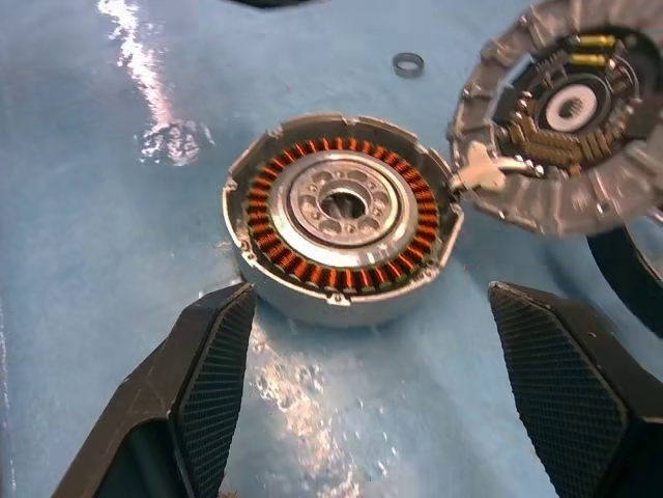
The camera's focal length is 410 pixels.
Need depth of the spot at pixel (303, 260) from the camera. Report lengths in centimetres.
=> Around 15.2 cm.
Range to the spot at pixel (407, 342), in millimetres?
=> I'd estimate 165 mm.
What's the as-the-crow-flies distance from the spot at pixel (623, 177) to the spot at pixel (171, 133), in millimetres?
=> My estimate is 203 mm.
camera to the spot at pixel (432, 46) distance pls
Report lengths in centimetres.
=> About 26.6 cm.
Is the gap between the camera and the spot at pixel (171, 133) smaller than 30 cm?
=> yes
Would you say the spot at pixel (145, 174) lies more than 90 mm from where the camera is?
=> yes
